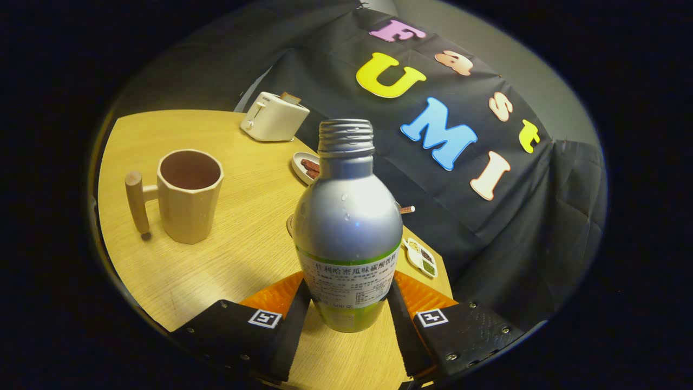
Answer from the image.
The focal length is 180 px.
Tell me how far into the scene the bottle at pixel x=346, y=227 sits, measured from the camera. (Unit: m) Close to 0.078 m.
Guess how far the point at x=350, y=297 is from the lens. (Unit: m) Looks like 0.095 m.
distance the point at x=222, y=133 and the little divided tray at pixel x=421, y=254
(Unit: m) 0.813 m or so.
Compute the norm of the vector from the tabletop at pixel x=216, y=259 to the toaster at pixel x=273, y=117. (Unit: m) About 0.536 m apart.
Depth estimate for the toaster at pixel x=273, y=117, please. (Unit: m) Approximately 0.498 m.
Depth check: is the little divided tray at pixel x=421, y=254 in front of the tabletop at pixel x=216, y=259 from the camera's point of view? no
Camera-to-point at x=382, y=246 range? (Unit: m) 0.084 m from the camera.
